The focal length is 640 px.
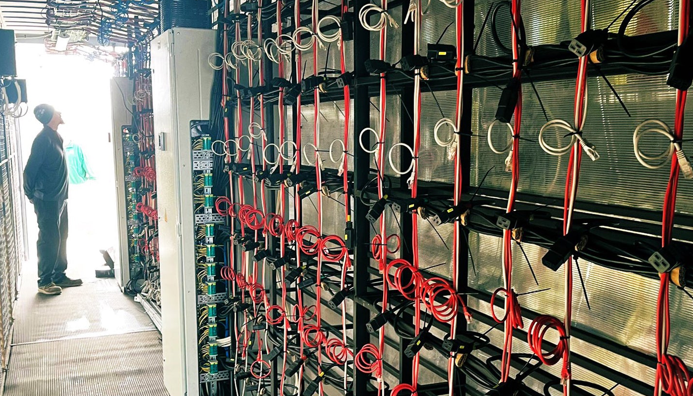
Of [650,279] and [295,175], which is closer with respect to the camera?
[650,279]

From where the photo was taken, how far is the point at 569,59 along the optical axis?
135 centimetres

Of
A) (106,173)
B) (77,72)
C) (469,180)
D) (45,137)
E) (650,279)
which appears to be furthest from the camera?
(106,173)

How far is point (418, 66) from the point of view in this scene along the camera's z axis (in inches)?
71.6

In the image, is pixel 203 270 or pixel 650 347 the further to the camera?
pixel 203 270

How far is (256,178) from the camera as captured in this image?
3.41 meters

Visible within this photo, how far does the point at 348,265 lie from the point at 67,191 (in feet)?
19.8

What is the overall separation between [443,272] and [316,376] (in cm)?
106

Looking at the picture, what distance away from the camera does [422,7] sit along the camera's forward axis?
2.14 meters

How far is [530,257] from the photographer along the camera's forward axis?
178 centimetres

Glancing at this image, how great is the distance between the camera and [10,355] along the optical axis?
18.3ft

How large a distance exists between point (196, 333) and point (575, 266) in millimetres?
2993

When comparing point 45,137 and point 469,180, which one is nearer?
point 469,180

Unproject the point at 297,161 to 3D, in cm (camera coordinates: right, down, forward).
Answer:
(-22, -17, 295)

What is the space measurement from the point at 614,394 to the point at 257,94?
2.31m

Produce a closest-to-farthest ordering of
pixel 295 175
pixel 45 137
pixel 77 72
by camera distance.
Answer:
pixel 295 175 < pixel 45 137 < pixel 77 72

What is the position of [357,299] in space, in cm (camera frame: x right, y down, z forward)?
(4, 37, 236)

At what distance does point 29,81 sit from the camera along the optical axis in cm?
1153

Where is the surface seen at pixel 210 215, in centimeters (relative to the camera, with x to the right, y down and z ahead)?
(-83, 11, 399)

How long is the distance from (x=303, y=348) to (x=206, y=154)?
4.84 feet

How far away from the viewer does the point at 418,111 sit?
1.92 m

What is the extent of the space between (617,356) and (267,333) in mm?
2198

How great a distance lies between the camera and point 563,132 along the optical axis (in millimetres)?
1619
